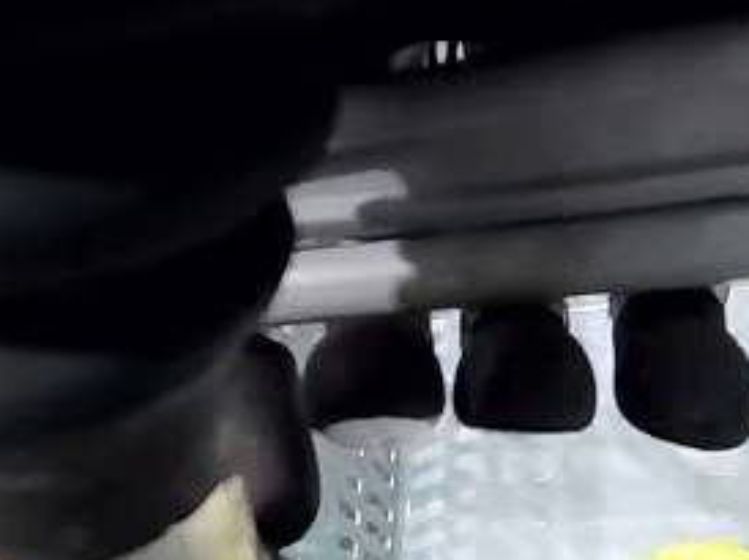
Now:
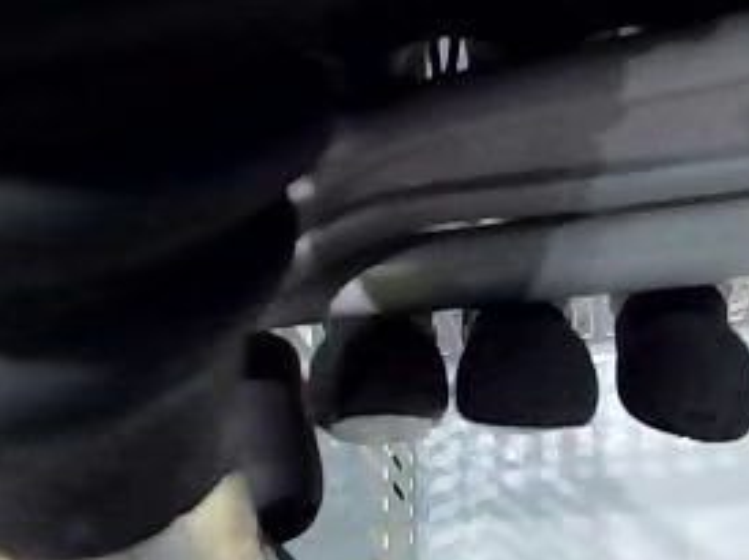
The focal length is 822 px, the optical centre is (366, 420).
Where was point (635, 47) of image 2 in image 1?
on the gripper
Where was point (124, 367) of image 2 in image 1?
on the gripper
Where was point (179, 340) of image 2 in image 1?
on the gripper
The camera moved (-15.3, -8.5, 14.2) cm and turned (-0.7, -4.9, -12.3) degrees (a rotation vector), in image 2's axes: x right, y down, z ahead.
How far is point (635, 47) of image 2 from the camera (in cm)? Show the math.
Match in image 1: it moves with the camera, so can't triangulate
Estimated depth: about 7.3 cm
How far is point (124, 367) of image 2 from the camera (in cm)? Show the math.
Match in image 1: it moves with the camera, so can't triangulate
Estimated depth: about 5.8 cm
